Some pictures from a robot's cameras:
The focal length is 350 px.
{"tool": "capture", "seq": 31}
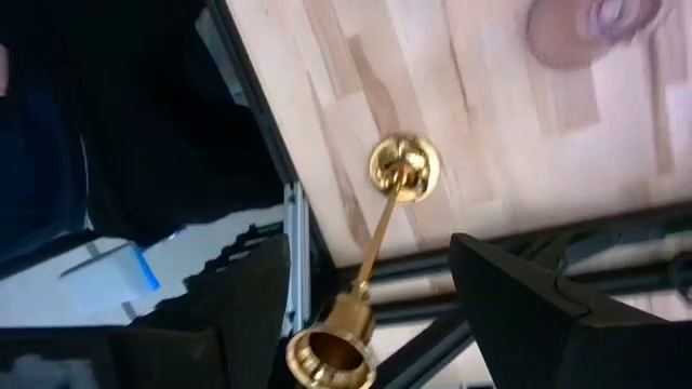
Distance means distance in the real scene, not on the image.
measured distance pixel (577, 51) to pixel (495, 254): 10.2 inches
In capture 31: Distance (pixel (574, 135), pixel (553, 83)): 1.9 inches
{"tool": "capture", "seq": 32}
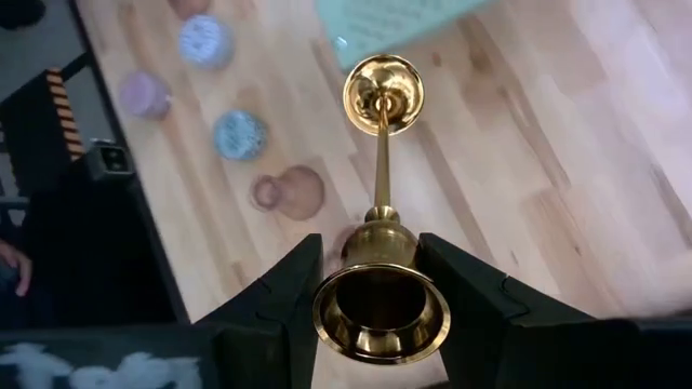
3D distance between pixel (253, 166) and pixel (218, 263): 5.6 inches
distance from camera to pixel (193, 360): 1.3 inches
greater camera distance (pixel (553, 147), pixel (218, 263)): Pixel (218, 263)
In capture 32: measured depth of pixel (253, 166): 18.5 inches
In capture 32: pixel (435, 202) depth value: 15.7 inches
